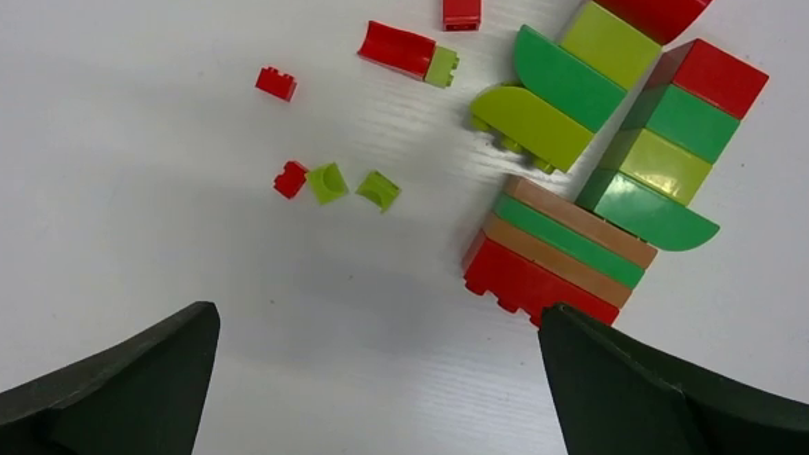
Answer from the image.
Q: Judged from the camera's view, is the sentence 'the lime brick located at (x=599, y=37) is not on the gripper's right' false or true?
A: false
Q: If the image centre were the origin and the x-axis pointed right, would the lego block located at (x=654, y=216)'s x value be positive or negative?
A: positive
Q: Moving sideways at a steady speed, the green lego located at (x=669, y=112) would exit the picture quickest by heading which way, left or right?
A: right
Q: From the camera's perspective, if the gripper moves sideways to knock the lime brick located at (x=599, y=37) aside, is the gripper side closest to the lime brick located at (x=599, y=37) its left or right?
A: right
